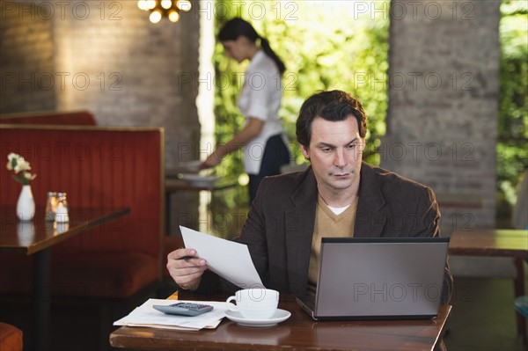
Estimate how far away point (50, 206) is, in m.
4.18
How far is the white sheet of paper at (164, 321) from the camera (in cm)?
229.5
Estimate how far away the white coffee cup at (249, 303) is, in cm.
231.8
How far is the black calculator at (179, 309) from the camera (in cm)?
235.7
